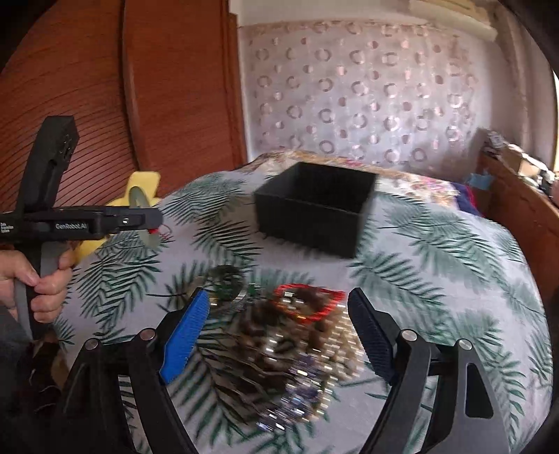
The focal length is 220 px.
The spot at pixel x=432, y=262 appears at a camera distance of 203 mm.
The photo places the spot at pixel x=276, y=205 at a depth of 235 mm.
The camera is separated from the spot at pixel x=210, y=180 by 455 mm.
